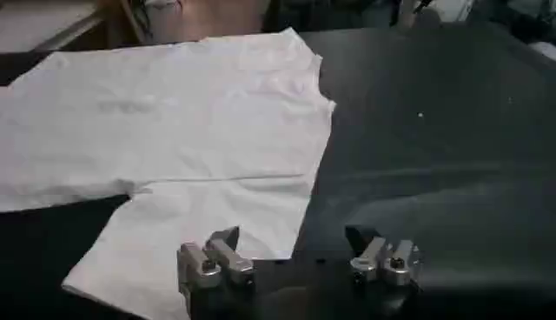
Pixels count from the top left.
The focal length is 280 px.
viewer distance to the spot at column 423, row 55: 0.527m
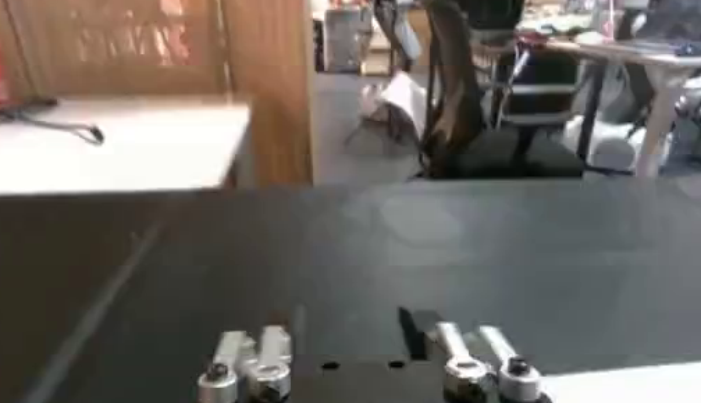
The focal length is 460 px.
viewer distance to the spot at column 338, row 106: 4.906m
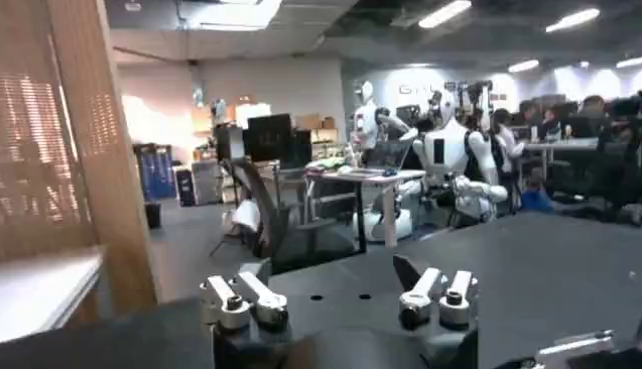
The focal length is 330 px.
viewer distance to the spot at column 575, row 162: 3.026m
